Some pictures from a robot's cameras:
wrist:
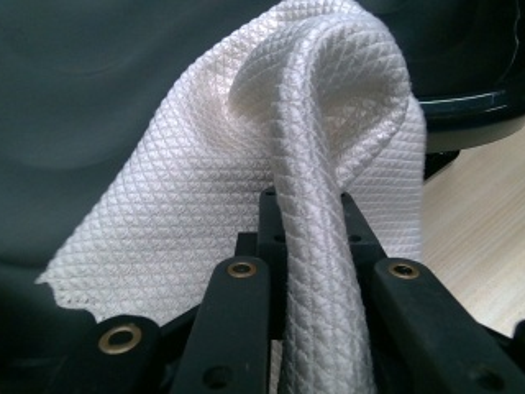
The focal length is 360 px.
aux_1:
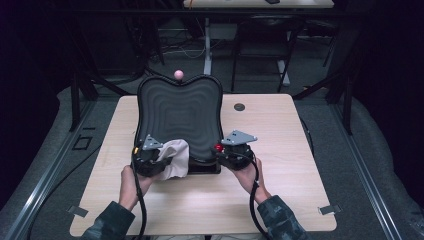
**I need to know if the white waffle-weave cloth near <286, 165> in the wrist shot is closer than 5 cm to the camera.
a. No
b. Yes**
a.

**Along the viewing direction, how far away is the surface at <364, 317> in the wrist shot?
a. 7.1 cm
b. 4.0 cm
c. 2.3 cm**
a.

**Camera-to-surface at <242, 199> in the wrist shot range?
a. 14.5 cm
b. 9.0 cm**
a.

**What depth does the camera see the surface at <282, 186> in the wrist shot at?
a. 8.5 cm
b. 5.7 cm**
a.

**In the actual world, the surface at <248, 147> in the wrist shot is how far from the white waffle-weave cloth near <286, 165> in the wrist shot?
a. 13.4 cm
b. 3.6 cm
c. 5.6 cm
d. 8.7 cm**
c.

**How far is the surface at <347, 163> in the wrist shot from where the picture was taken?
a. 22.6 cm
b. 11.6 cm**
b.

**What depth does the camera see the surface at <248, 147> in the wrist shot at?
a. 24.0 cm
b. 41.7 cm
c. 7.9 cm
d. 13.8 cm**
d.

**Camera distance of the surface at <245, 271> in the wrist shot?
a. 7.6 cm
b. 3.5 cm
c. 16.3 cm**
a.

